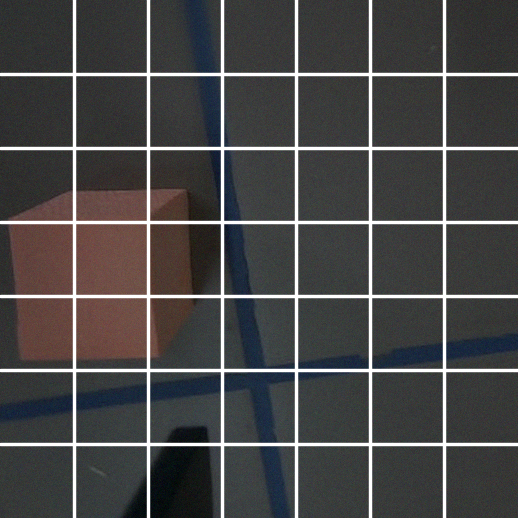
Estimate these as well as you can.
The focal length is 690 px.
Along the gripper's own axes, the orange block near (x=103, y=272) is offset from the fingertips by 12 cm left, 1 cm up and 12 cm forward.
